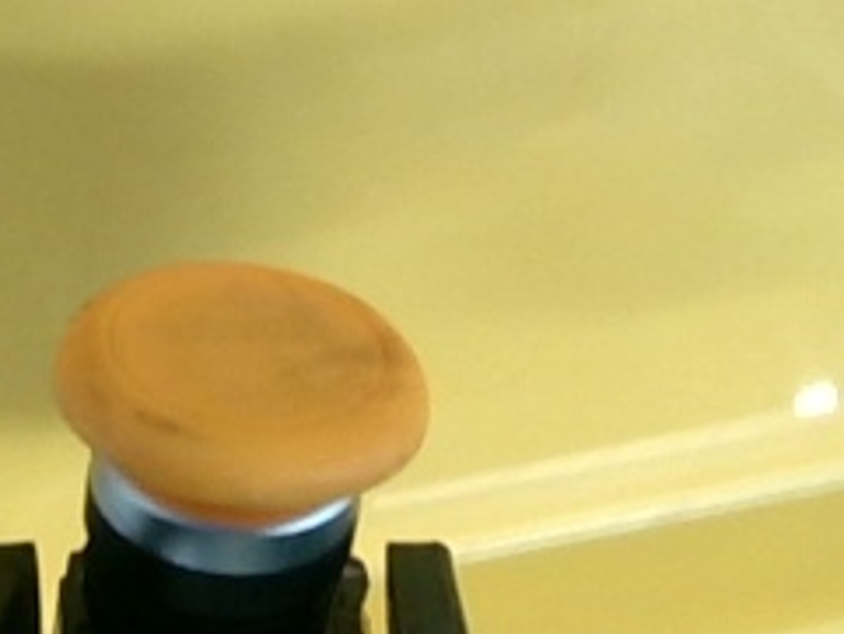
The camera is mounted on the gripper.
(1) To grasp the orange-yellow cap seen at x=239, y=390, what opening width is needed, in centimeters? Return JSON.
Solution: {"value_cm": 3.7}
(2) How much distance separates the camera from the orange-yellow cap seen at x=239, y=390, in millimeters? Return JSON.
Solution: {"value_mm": 134}
